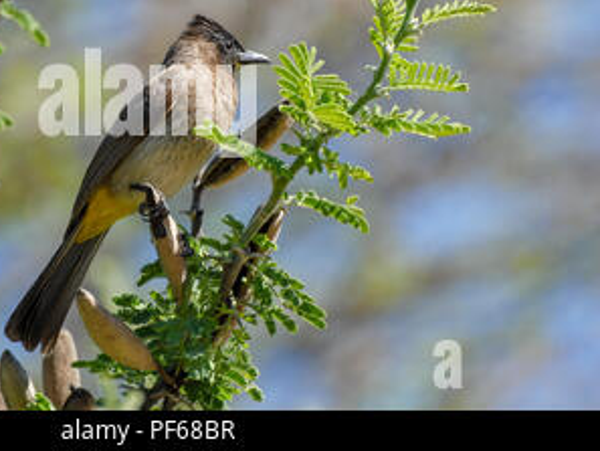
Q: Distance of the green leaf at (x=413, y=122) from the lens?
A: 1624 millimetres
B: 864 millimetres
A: B
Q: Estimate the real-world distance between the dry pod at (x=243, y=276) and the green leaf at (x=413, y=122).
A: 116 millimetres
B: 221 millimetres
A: A
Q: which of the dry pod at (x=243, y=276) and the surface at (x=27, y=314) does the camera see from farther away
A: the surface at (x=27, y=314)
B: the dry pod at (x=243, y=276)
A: A
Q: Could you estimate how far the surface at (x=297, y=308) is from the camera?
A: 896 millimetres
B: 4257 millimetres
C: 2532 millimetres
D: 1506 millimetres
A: A
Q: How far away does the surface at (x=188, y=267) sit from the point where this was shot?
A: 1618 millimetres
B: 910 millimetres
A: B
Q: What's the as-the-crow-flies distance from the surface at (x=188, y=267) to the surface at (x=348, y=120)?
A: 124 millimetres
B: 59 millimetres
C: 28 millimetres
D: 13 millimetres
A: A
